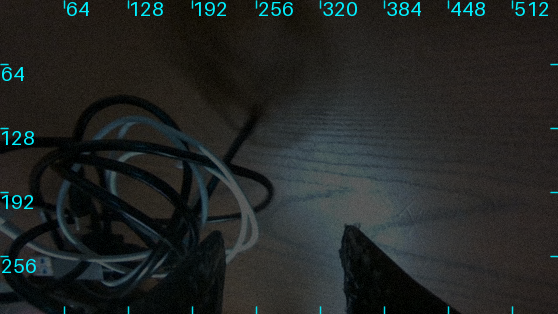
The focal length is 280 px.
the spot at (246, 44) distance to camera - 21 centimeters
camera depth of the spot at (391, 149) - 21 centimeters
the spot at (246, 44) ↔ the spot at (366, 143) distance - 12 centimeters
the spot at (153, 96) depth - 26 centimeters
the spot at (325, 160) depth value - 23 centimeters
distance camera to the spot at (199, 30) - 22 centimeters
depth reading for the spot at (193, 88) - 24 centimeters
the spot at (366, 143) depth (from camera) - 21 centimeters
